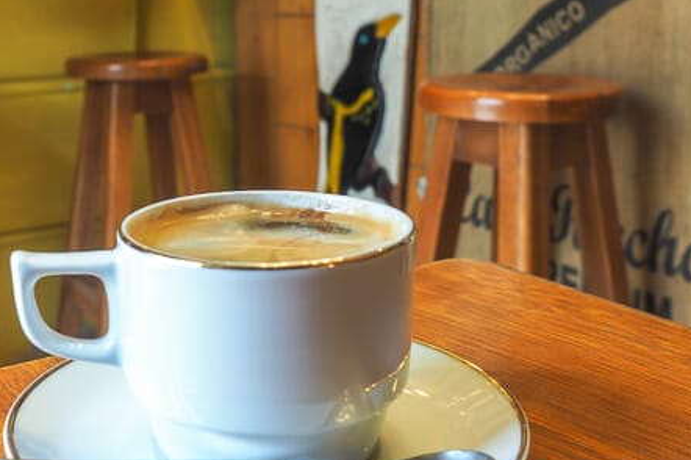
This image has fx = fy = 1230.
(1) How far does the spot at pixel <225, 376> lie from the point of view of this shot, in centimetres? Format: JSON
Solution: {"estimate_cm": 32.8}
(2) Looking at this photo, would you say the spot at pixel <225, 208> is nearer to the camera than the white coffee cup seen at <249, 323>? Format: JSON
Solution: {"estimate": false}
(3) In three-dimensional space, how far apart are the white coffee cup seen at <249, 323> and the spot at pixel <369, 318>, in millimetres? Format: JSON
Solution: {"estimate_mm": 34}
